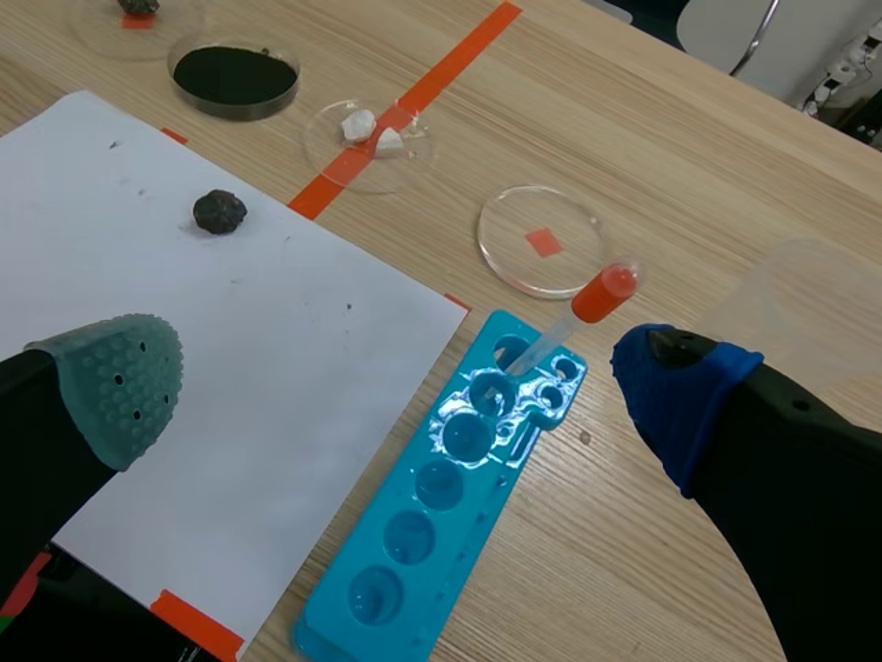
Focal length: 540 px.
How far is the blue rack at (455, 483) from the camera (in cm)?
26.1
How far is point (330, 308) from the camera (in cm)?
31.7
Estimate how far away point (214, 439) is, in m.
0.269
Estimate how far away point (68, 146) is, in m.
0.334
